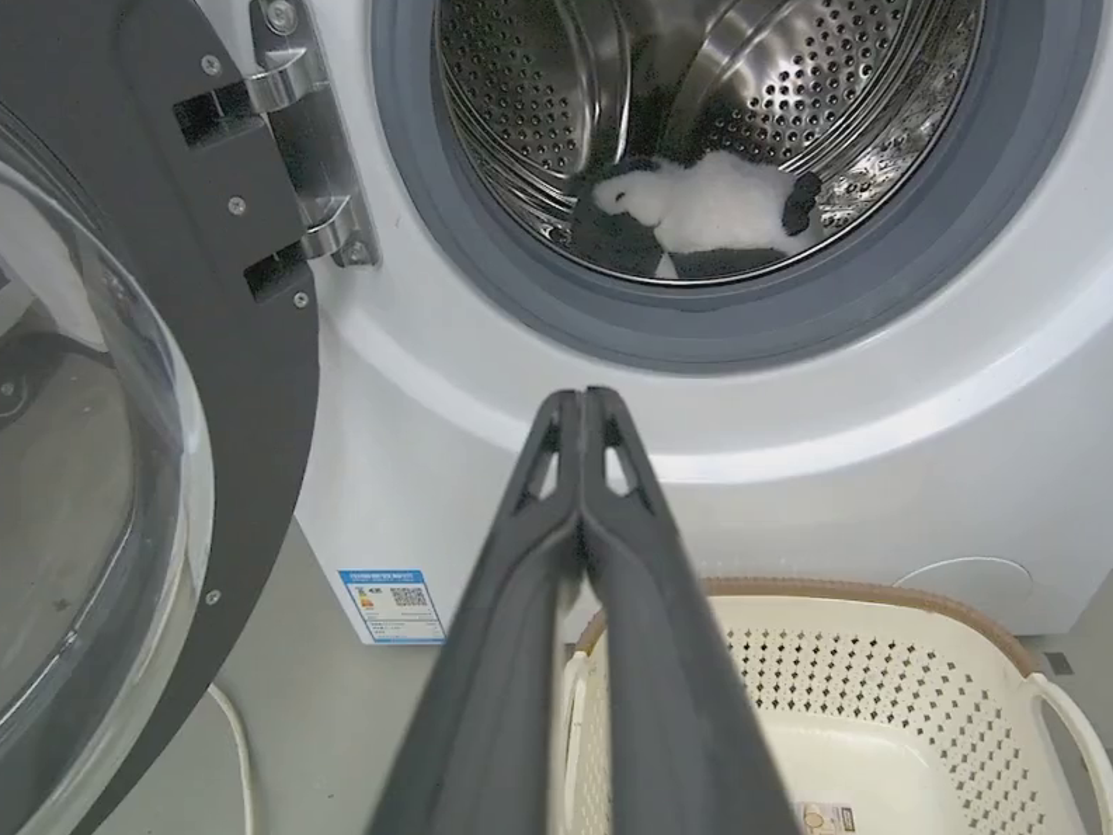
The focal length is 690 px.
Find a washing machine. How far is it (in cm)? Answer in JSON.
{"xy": [157, 295], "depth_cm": 27.8}
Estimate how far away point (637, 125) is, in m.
0.708
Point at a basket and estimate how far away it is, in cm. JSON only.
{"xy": [900, 692], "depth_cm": 50.8}
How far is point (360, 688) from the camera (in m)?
0.614
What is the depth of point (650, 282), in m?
0.491
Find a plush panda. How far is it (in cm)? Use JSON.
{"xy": [701, 222], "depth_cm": 55.4}
